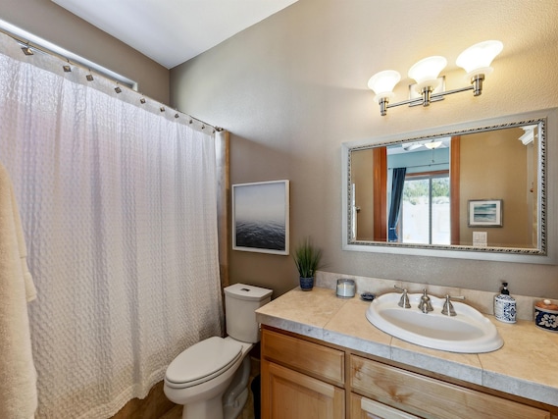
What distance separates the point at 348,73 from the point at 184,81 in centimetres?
174

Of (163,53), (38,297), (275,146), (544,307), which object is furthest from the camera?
(163,53)

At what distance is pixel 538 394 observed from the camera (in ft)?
2.04

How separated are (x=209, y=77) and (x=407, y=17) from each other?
1.66 m

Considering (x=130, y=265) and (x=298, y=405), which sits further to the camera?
(x=130, y=265)

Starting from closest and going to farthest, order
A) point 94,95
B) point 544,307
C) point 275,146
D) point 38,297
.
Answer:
point 544,307
point 38,297
point 94,95
point 275,146

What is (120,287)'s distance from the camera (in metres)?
1.34

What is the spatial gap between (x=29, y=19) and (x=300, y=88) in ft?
6.15

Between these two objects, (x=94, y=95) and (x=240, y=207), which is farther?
(x=240, y=207)

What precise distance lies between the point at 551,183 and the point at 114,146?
2.19 m

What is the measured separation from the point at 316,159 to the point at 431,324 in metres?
1.14

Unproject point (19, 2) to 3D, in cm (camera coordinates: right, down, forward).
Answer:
(-169, -136, 161)

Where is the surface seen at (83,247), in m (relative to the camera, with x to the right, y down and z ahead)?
(-0.98, 0.19, 1.22)

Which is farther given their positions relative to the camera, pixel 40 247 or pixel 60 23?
pixel 60 23

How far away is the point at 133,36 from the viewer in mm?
2061

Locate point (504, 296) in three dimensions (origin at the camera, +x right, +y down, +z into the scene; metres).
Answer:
(1.02, 0.39, 0.97)

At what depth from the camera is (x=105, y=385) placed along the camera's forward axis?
1262mm

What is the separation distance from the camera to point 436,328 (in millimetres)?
1055

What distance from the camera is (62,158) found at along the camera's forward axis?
1.16m

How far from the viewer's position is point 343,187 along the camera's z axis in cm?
144

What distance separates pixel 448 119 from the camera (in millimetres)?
1154

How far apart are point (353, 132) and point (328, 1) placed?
925 mm

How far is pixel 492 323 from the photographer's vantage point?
0.95m
